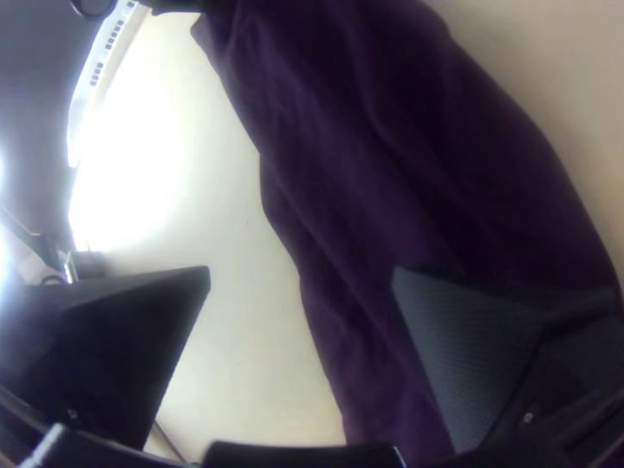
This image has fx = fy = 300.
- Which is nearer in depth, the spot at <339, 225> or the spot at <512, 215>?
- the spot at <512, 215>
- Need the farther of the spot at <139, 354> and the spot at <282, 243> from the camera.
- the spot at <282, 243>
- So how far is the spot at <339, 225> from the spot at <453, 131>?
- 7.8 cm
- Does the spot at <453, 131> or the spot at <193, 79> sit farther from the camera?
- the spot at <193, 79>
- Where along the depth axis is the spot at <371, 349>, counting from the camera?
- 16.2 cm
